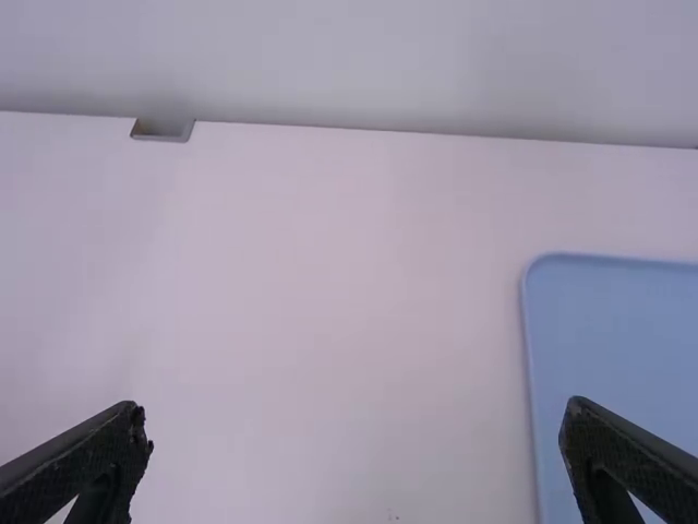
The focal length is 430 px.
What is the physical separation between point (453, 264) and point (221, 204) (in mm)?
219

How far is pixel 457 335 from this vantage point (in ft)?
1.109

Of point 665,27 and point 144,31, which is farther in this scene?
point 144,31

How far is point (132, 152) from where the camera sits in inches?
17.08

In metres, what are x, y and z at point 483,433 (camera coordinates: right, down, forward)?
(0.095, 0.119, 0.304)

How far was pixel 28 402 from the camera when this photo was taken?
0.318 meters

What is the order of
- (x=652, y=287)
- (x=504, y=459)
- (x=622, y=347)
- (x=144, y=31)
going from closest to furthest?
(x=504, y=459)
(x=622, y=347)
(x=652, y=287)
(x=144, y=31)

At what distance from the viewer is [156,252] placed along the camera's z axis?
37.7 cm

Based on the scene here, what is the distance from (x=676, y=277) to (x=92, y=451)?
0.426 metres

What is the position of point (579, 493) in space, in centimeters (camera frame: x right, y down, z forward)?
(4.7, 4.7, 8.7)

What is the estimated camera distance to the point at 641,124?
430 mm

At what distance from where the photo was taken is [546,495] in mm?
283

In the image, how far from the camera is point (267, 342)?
338 mm

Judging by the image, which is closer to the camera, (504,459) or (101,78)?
(504,459)

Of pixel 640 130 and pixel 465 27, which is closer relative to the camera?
pixel 465 27

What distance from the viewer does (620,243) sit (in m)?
0.375

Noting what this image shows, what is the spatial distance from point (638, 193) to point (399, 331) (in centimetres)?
26.9

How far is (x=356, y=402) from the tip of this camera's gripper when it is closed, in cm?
23.0

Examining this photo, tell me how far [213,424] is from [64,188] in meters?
0.281

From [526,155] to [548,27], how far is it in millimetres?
114

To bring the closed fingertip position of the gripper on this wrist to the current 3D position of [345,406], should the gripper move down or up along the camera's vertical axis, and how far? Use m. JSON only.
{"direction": "down", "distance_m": 0.068}

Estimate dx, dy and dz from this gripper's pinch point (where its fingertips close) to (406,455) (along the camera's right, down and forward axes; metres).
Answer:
(0.038, 0.097, 0.203)

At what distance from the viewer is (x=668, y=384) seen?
315 millimetres

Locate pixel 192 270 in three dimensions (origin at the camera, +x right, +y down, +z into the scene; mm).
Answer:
(-136, 3, 369)

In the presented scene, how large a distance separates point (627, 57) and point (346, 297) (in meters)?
0.323

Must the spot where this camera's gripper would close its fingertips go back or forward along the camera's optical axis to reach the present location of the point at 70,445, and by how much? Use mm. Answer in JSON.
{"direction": "back", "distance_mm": 23}

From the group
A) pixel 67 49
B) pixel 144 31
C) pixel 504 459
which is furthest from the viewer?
pixel 67 49
